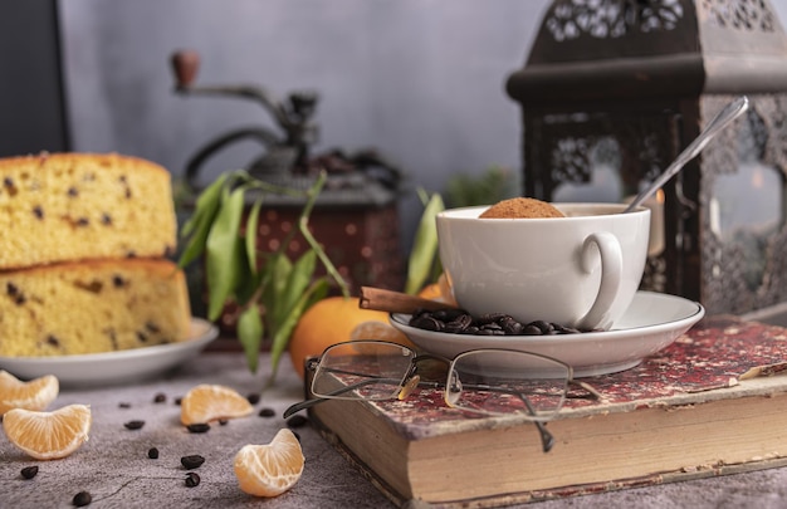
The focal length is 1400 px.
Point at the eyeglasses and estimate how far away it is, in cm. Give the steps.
Pixel: (458, 381)
Edge pixels: (309, 368), (596, 394)
Span in pixels = sqrt((596 - 309)^2 + (394 - 368)^2) = 288 px
Real span ≈ 13.0 cm
Depth = focal length * real span / span in pixels = 1400 * 13.0 / 288 = 63.2 cm
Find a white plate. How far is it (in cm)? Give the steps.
Pixel: (582, 347)
Edge pixels: (416, 344), (703, 314)
Span in pixels = sqrt((703 - 416)^2 + (344 - 314)^2) = 289 px
Real span ≈ 13.0 cm
Depth = focal length * real span / span in pixels = 1400 * 13.0 / 289 = 63.0 cm
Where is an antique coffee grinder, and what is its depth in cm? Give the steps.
Pixel: (294, 166)
Edge pixels: (174, 55), (402, 272)
Span in pixels = sqrt((402 - 174)^2 + (272 - 55)^2) = 315 px
Real span ≈ 22.7 cm
Depth = focal length * real span / span in pixels = 1400 * 22.7 / 315 = 100.9 cm
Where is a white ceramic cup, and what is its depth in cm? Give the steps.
Pixel: (546, 262)
Edge pixels: (440, 259), (644, 264)
Span in pixels = sqrt((644 - 440)^2 + (264 - 259)^2) = 204 px
Real span ≈ 9.4 cm
Depth = focal length * real span / span in pixels = 1400 * 9.4 / 204 = 64.5 cm
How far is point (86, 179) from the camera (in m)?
0.850
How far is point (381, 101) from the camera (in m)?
1.260
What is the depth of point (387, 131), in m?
1.262
